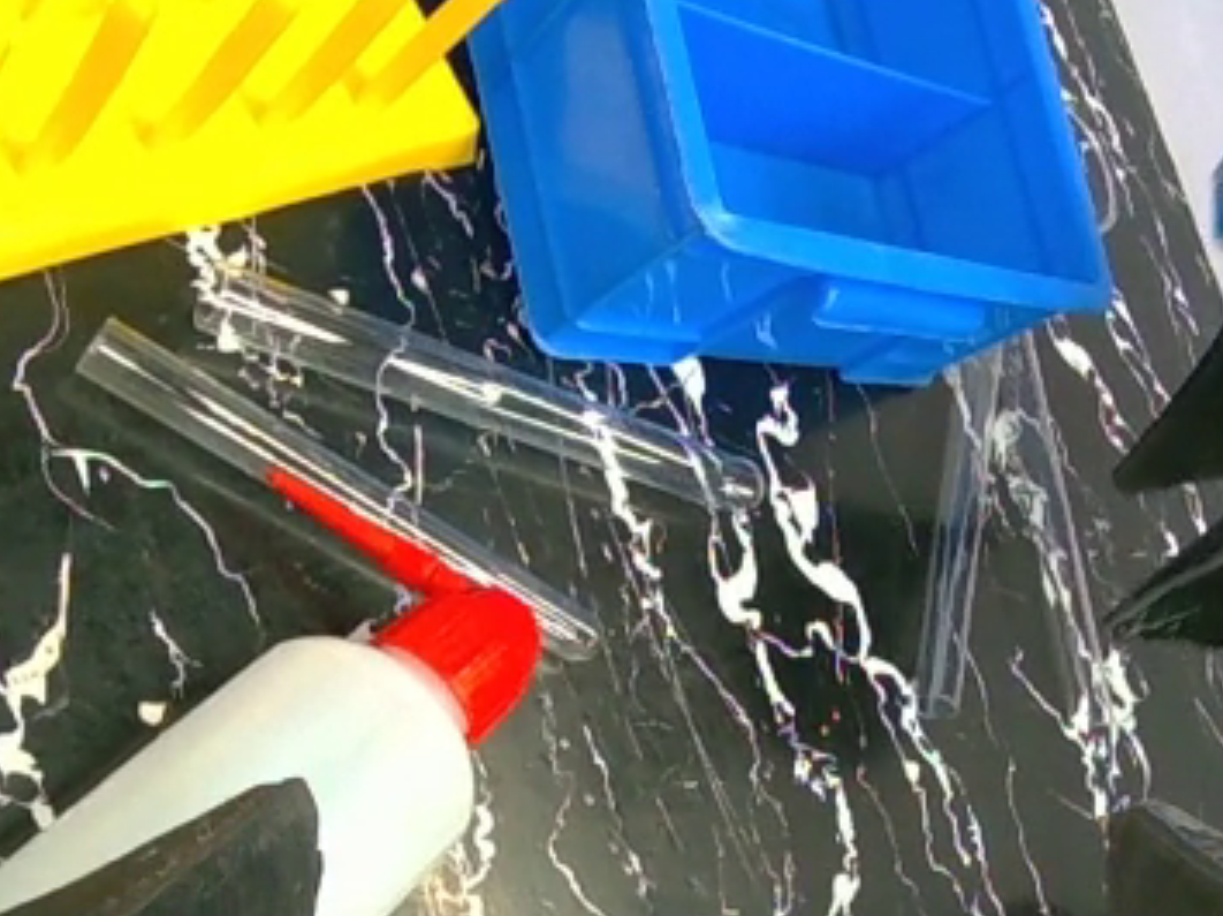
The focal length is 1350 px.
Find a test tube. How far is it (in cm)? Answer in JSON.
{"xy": [126, 364], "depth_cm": 30.8}
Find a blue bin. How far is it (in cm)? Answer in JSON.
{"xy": [772, 84], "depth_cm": 43.8}
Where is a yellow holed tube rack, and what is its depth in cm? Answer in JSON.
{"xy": [219, 60], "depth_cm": 30.0}
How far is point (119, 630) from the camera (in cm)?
29.9
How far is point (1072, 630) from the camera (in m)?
0.557
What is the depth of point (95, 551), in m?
0.300
